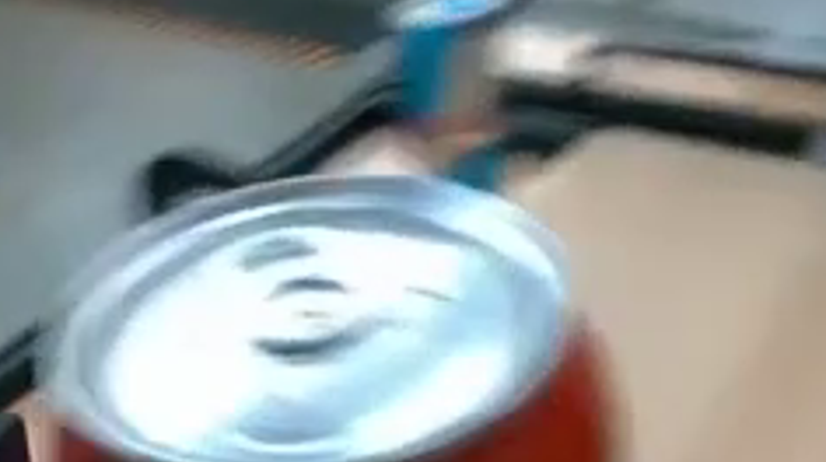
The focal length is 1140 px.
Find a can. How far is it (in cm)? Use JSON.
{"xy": [442, 19], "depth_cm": 55.2}
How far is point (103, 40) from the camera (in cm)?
340.8
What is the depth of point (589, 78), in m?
0.743
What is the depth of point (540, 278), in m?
0.121
